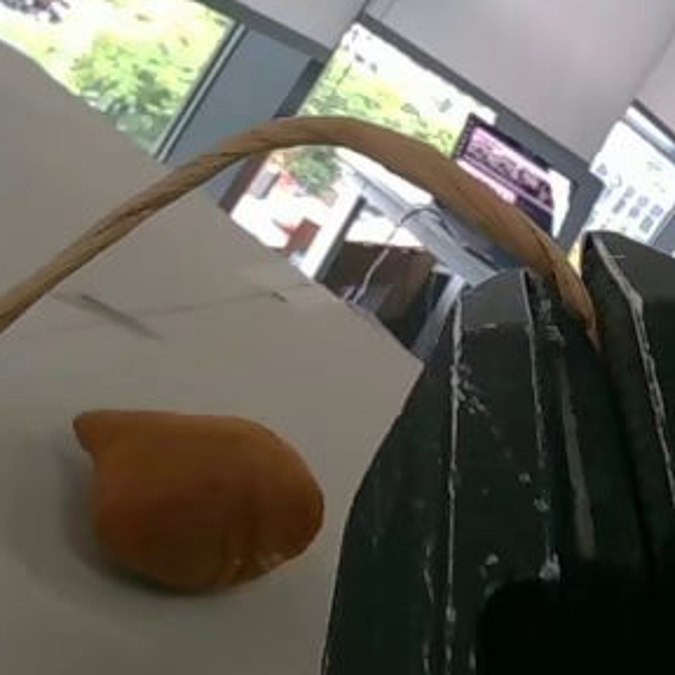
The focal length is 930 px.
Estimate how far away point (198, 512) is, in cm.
32.2
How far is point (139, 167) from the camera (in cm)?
72.0
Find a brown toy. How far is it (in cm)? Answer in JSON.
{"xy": [207, 502], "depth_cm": 32.4}
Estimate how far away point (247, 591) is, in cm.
35.0
